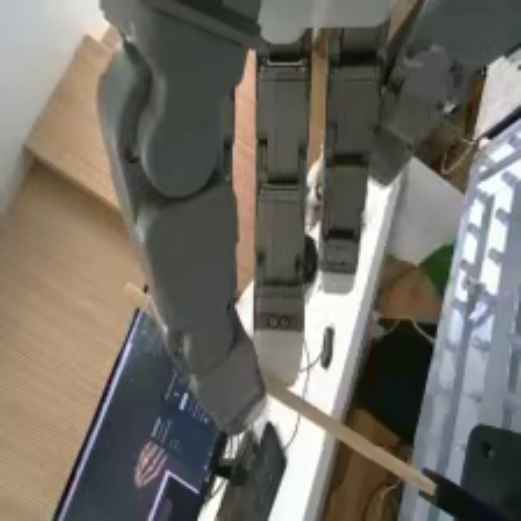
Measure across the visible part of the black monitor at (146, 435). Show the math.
Physical size ≈ 32.2 cm
Opposite edges: (97, 416), (218, 465)
Apparent size = √((218 - 97)² + (465 - 416)²) = 131 px
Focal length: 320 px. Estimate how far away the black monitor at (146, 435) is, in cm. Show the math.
Distance = focal length × physical size / apparent size = 320 × 32.2 / 131 = 78.7 cm
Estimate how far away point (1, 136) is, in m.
2.037
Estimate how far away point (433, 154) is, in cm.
210.1
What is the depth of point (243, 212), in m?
2.607
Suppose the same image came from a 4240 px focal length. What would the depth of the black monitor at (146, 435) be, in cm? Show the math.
Distance = focal length × physical size / apparent size = 4240 × 32.2 / 131 = 1042.2 cm
